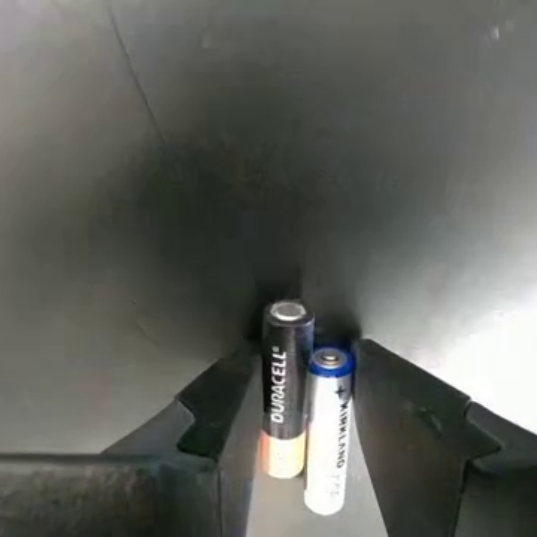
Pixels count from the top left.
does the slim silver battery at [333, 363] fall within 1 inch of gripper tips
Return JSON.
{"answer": true}
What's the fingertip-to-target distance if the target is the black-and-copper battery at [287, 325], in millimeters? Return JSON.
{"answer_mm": 18}
